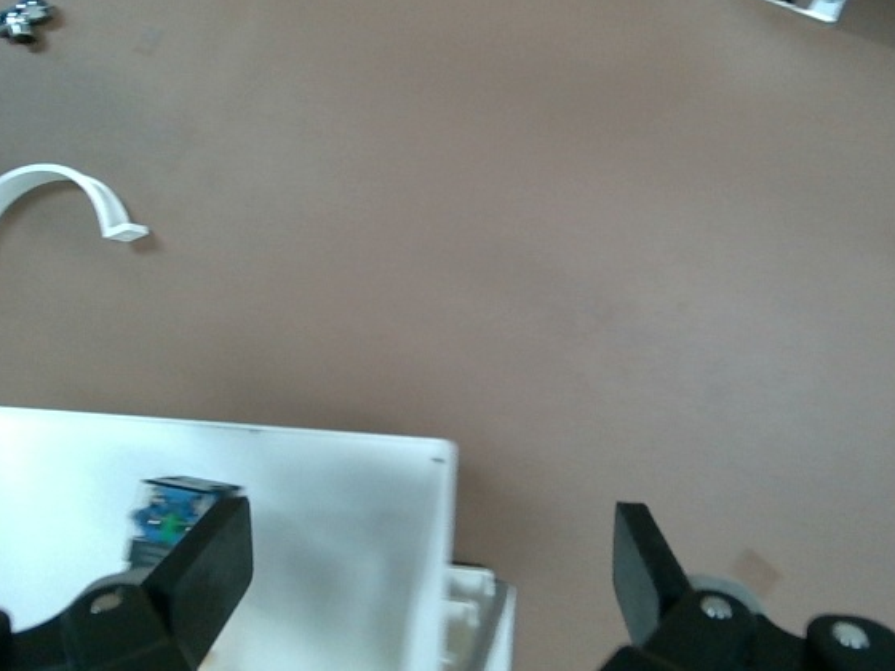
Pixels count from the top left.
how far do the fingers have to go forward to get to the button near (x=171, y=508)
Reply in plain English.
Around 3.9 inches forward.

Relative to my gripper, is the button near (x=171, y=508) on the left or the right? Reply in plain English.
For the button near (x=171, y=508), it's left.

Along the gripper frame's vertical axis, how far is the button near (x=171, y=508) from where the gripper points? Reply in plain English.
It's 1.9 inches down.

